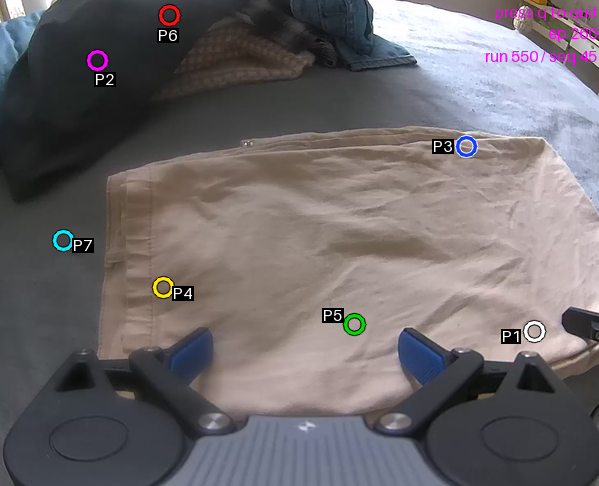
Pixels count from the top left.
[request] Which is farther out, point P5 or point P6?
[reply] point P6
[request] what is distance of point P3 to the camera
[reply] 24.0 cm
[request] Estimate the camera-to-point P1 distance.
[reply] 14.7 cm
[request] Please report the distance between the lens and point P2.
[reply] 24.6 cm
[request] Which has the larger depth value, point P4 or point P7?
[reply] point P7
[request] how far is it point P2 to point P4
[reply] 29.7 cm
